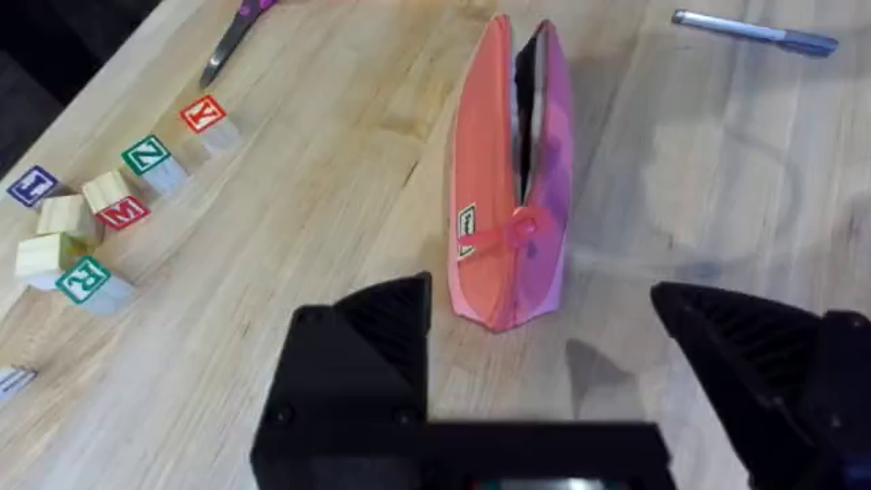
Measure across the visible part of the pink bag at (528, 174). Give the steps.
Actual size ≈ 8.2 cm
Endpoints: (452, 170), (571, 177)
Size in the image = sqrt((571 - 452)^2 + (177 - 170)^2) = 119 px
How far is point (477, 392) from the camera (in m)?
0.34
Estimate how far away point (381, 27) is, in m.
0.48
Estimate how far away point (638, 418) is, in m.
0.33
